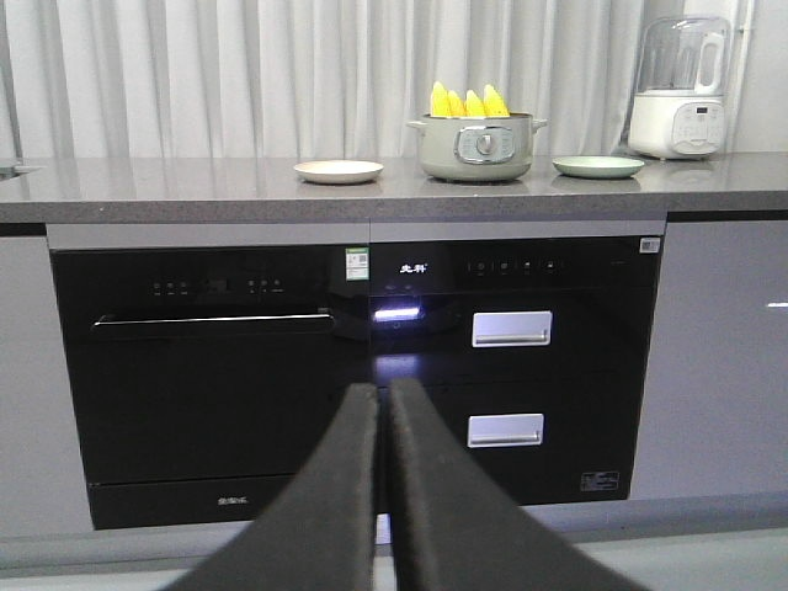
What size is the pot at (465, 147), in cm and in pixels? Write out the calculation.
Real size: about 23.2 cm
Edges: (419, 148), (532, 146)
Size in pixels = sqrt((532 - 419)^2 + (148 - 146)^2) = 113 px
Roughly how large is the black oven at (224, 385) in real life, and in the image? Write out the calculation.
Real size: about 52.7 cm
Edges: (73, 389), (349, 383)
Size in pixels = sqrt((349 - 73)^2 + (389 - 383)^2) = 276 px
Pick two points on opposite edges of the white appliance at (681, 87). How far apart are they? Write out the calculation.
Real size: about 21.8 cm
Edges: (637, 85), (723, 89)
Size in pixels = sqrt((723 - 637)^2 + (89 - 85)^2) = 86 px
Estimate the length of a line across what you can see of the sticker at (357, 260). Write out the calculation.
Real size: about 6.2 cm
Edges: (357, 248), (357, 280)
Size in pixels = 280 - 248 = 32 px
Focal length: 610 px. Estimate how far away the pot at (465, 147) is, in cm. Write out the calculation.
Depth = focal length * real size / size in pixels = 610 * 23.2 / 113 = 125.2 cm
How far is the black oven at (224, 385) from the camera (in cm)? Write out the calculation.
Depth = focal length * real size / size in pixels = 610 * 52.7 / 276 = 116.5 cm
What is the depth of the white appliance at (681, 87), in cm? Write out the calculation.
Depth = focal length * real size / size in pixels = 610 * 21.8 / 86 = 154.6 cm
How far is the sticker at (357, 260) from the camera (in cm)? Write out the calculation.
Depth = focal length * real size / size in pixels = 610 * 6.2 / 32 = 118.2 cm
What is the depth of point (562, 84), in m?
1.72
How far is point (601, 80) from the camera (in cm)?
170.7
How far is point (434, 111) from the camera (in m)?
1.34
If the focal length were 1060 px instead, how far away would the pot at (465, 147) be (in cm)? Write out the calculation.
Depth = focal length * real size / size in pixels = 1060 * 23.2 / 113 = 217.6 cm
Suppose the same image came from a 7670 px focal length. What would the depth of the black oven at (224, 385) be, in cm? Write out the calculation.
Depth = focal length * real size / size in pixels = 7670 * 52.7 / 276 = 1464.5 cm
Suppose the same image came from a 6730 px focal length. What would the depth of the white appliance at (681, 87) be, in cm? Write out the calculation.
Depth = focal length * real size / size in pixels = 6730 * 21.8 / 86 = 1706.0 cm
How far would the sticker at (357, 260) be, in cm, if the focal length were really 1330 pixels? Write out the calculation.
Depth = focal length * real size / size in pixels = 1330 * 6.2 / 32 = 257.7 cm
